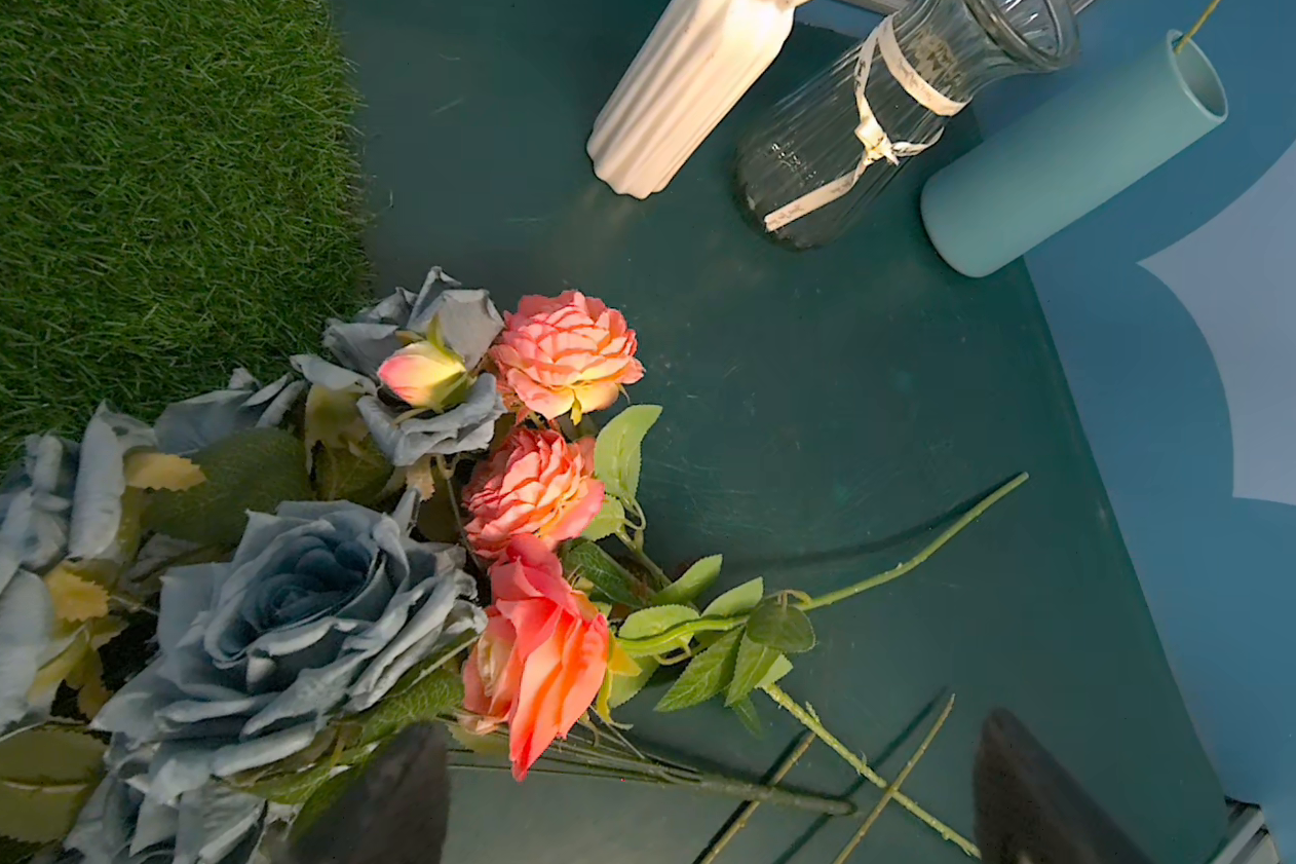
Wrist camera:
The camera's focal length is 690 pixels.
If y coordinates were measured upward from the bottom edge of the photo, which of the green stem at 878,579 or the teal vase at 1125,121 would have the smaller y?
the green stem
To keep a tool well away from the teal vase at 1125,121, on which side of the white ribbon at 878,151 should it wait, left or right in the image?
left
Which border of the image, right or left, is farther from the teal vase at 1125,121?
left
